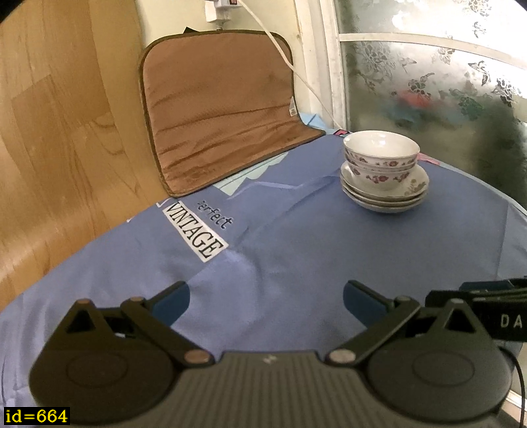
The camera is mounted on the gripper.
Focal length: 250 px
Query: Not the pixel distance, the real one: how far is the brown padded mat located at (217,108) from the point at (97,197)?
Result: About 28.4 cm.
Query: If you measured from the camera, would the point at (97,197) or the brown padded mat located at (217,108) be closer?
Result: The point at (97,197).
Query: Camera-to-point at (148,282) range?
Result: About 23.3 cm.
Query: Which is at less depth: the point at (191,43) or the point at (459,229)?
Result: The point at (459,229).
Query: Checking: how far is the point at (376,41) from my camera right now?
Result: About 40.5 cm.
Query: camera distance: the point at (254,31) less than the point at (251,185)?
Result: No.
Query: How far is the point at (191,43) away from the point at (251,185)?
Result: About 29.9 cm.
